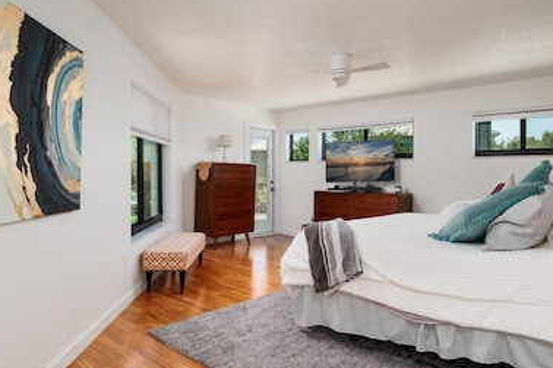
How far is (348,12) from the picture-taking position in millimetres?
2815

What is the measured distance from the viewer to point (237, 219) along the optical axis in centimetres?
607

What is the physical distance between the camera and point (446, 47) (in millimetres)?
3572

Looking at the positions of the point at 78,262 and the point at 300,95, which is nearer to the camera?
the point at 78,262

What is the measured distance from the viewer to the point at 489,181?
5101 millimetres

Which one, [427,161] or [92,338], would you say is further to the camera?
[427,161]

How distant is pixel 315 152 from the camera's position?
6.87 m

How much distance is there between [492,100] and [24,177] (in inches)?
200

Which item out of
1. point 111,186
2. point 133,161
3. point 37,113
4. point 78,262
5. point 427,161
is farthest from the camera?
point 427,161

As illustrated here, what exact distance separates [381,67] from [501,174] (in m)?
2.36

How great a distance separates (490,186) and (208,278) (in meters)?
3.71

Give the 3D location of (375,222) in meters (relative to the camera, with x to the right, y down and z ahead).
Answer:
(0.77, 0.30, 3.09)

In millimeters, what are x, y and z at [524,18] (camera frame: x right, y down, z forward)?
(1849, -1237, 2912)

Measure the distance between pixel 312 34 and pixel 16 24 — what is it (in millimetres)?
2115

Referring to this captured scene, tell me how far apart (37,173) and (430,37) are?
3.04 m

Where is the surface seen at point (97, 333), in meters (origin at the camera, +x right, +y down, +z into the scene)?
(-1.24, 1.04, 2.84)

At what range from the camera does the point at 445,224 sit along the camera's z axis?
2675 millimetres

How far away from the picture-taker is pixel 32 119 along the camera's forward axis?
6.49ft

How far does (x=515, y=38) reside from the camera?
11.0 feet

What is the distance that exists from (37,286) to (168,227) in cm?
299

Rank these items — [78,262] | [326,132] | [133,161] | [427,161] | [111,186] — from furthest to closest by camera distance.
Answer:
[326,132]
[427,161]
[133,161]
[111,186]
[78,262]

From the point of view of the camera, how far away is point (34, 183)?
2014mm
